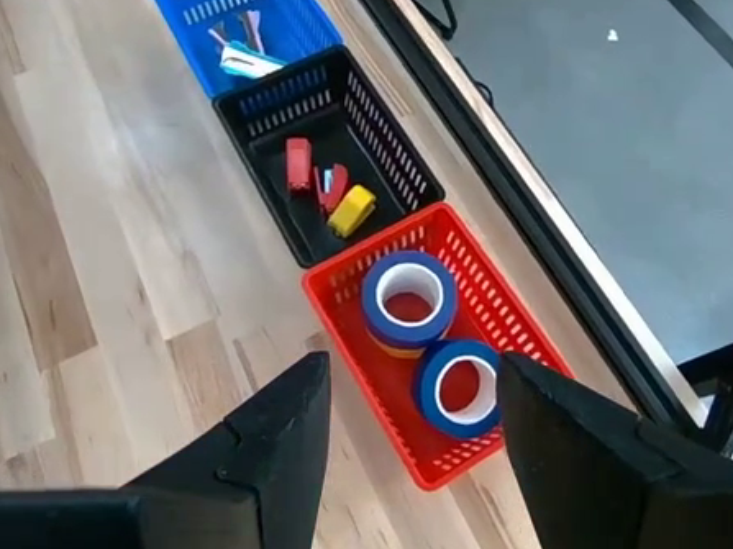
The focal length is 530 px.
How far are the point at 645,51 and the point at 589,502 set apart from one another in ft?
6.135

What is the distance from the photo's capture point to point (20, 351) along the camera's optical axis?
0.383 metres

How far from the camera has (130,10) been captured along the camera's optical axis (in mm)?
511

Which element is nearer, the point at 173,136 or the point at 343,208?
the point at 343,208

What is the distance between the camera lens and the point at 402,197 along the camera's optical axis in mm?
419

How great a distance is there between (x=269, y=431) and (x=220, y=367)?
32.4cm

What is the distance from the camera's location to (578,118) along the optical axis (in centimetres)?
149.3

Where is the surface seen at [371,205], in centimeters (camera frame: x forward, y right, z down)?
(40.7, 0.4, -5.3)

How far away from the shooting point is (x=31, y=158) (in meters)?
0.446

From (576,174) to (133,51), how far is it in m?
1.214

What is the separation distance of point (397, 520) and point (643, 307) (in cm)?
114.2

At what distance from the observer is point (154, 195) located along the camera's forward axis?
0.432 m

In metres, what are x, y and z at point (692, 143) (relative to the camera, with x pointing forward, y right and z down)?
(1.467, 0.910, -0.366)

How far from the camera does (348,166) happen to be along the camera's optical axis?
1.431 ft

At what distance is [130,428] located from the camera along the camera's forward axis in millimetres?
362

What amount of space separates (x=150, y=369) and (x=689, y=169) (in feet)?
4.988

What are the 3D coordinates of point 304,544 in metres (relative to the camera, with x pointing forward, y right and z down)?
(0.083, -0.010, 0.043)

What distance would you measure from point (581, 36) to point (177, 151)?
1558 millimetres

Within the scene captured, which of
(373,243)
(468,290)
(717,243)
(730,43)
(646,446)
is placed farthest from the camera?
(730,43)

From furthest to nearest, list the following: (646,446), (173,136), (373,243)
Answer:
(173,136)
(373,243)
(646,446)

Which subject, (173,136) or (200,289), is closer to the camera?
(200,289)

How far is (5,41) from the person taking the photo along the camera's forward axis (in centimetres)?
49.6

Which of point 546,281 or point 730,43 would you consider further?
point 730,43
